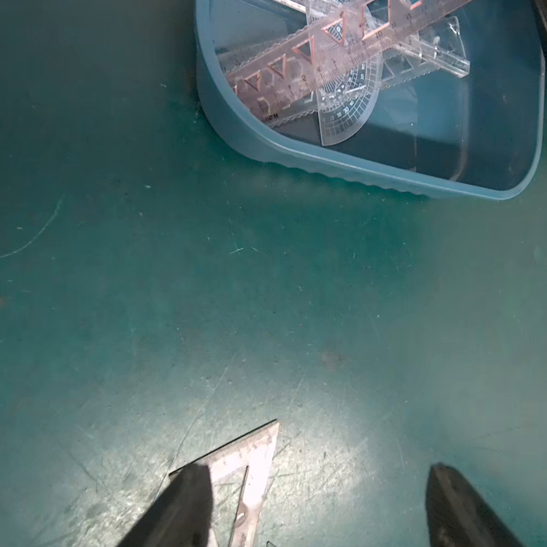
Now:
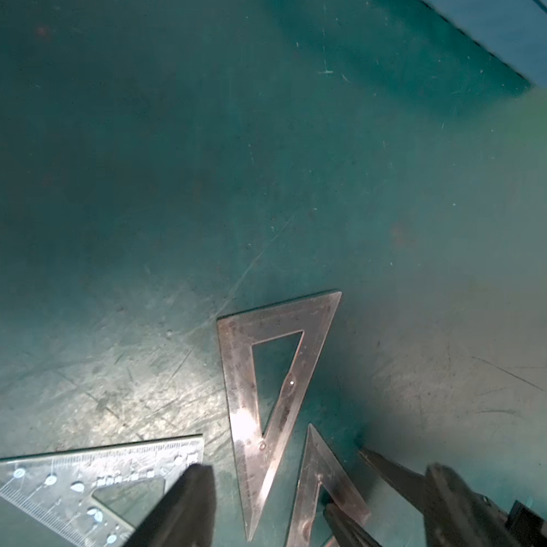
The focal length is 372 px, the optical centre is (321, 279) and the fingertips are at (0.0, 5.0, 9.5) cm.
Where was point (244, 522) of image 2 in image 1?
out of view
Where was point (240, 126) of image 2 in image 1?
[168, 316]
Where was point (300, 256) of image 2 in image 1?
[237, 402]
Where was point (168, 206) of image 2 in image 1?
[115, 397]
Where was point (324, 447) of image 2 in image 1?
out of view
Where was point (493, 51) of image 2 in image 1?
[387, 188]
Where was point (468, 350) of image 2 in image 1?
[421, 437]
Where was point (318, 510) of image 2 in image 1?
out of view
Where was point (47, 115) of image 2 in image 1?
[11, 359]
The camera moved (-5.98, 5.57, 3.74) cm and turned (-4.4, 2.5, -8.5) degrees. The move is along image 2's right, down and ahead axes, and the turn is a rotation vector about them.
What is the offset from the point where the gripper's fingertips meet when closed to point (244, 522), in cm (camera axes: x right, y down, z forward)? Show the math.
Same point in image 1: out of view, so can't triangulate
Estimated depth ~ 19.9 cm
Right of the camera ~ -4.2 cm
Down from the camera ~ 12.2 cm
From the fingertips = (right, down, depth) - fingertips = (-4.2, 12.2, 19.9) - (0.0, 5.0, 9.5) = (-4.2, 7.2, 10.4) cm
Between the fingers? no
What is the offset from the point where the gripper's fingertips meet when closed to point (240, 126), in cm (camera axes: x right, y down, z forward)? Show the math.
Same point in image 1: (168, 316)
Lens distortion: small, but non-square pixels can throw off triangulation
Estimated depth ~ 17.0 cm
Right of the camera ~ -3.7 cm
Down from the camera ~ -6.5 cm
From the fingertips = (right, down, depth) - fingertips = (-3.7, -6.5, 17.0) - (0.0, 5.0, 9.5) = (-3.7, -11.5, 7.5) cm
Between the fingers? no
